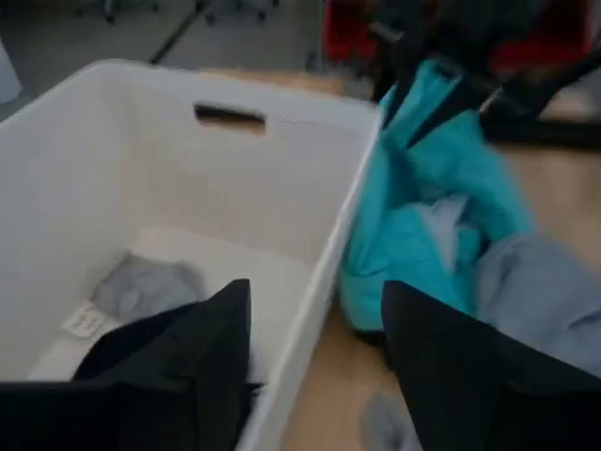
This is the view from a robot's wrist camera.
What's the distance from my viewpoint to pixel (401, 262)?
36.1cm

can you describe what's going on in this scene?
a gripper is hovering over a wooden table with a white bin on the left that has some grey and dark fabric items in it. to the right of the bin there's a pile of teal and grey cloth, with what looks like another dark robot arm reaching into it. the picture is pretty blurry.

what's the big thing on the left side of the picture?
it's a white plastic bin with a handle slot cut into its side.

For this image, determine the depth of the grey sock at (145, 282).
46.4cm

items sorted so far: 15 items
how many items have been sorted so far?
15 items

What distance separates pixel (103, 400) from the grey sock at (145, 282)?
46.3cm

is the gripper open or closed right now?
it's open

